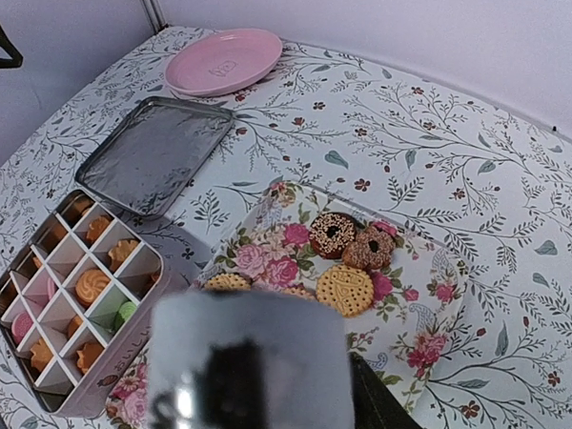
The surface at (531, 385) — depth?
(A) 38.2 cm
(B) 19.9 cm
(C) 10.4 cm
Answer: (B)
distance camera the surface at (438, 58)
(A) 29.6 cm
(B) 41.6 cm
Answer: (B)
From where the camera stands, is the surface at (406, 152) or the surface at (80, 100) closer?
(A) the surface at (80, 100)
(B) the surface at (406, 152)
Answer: (B)
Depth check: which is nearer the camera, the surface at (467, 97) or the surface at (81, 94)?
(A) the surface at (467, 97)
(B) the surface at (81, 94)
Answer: (A)
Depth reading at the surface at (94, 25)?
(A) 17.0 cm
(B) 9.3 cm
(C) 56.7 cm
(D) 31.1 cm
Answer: (C)
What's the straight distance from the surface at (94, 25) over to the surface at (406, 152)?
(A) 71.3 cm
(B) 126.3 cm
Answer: (A)
